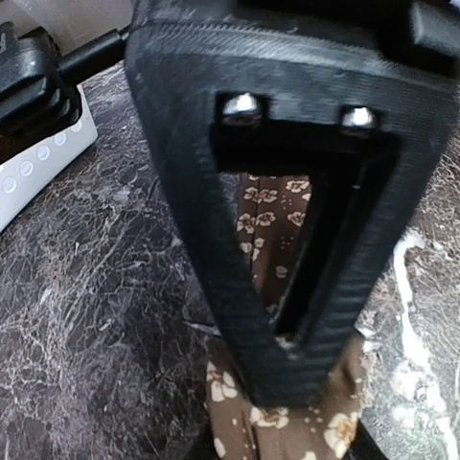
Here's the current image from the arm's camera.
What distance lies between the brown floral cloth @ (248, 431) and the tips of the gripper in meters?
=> 0.025 metres.
